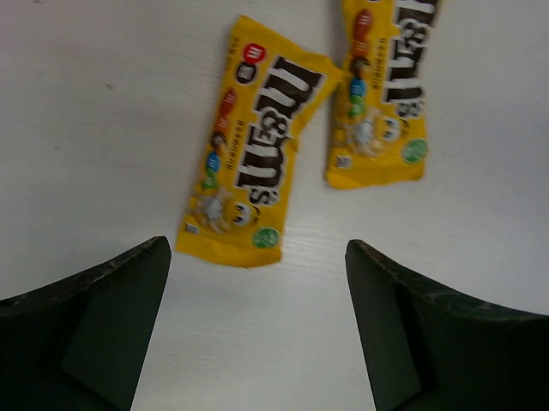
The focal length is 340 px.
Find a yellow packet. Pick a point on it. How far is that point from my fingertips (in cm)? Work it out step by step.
Where the fingertips would meet: pixel (255, 246), depth ≈ 14.9 cm
Yellow packet: pixel (277, 83), depth ≈ 17.0 cm
Ahead = object depth − fingertip depth = 17.0 − 14.9 = 2.1 cm
Right of the fingertips ≈ 1.0 cm
Down from the fingertips ≈ -8.0 cm
Total distance = √(ahead² + right² + down²) = √(2.1² + 1.0² + (-8.0)²) = 8.3 cm
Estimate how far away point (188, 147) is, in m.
0.193
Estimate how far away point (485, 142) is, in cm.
23.7
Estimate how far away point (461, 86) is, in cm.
22.1
